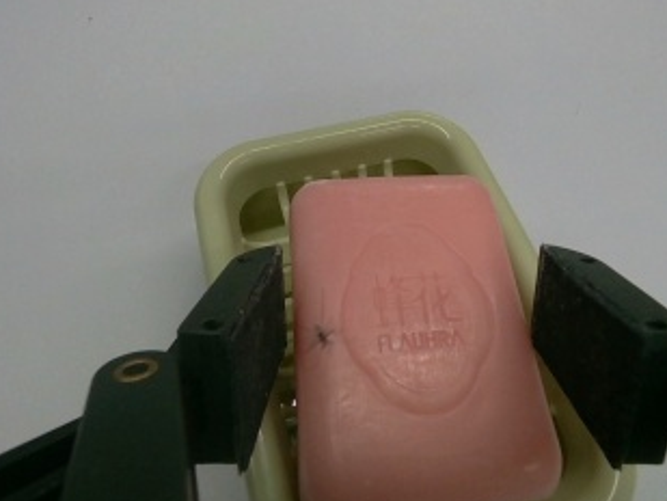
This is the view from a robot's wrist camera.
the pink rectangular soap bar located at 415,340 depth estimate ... 8 centimetres
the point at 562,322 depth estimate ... 8 centimetres
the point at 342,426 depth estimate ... 7 centimetres
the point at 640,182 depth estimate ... 17 centimetres
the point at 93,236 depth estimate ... 16 centimetres
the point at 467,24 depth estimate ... 21 centimetres
